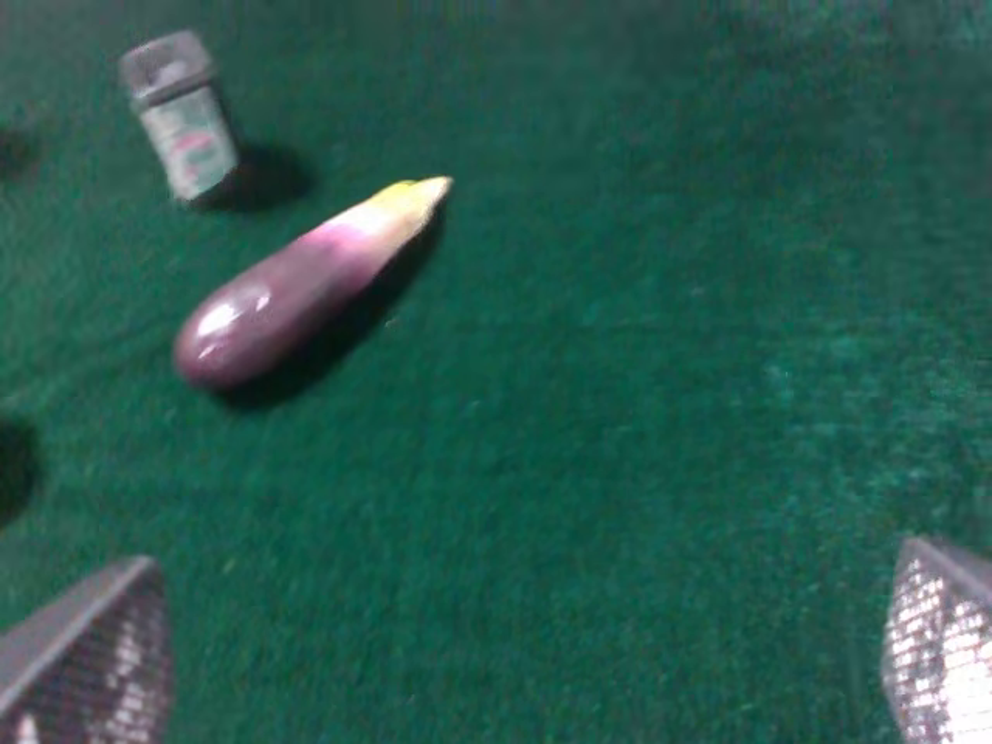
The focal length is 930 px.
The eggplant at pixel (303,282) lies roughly 37.1cm from the fingertips.
